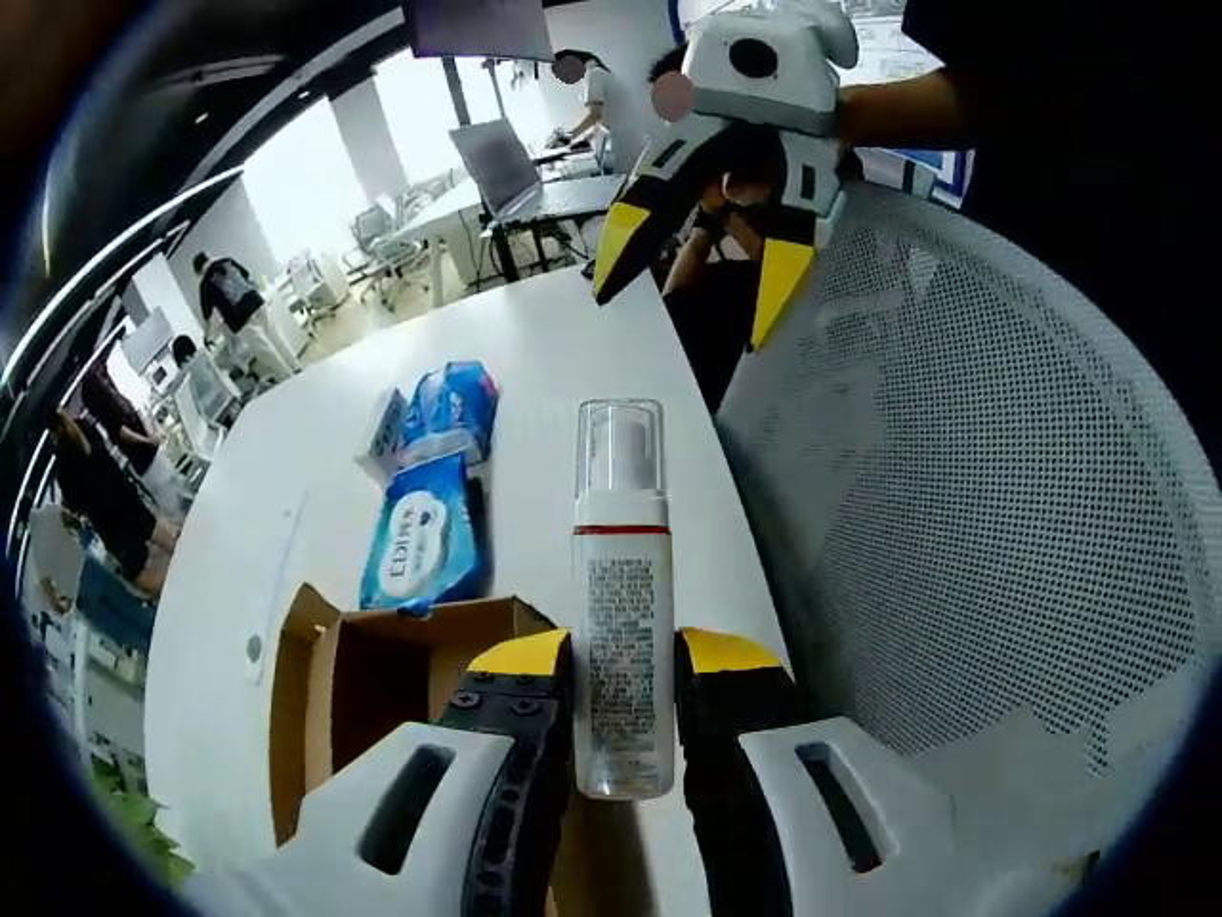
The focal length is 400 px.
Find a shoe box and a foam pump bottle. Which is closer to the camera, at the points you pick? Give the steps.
Shoe box: at (363, 688), depth ≈ 21.2 cm
Foam pump bottle: at (621, 602), depth ≈ 9.9 cm
Comparison: 9.9 < 21.2
Closer to the camera: foam pump bottle
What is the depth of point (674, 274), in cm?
86.3
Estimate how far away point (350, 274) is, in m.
3.26
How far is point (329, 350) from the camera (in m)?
2.82
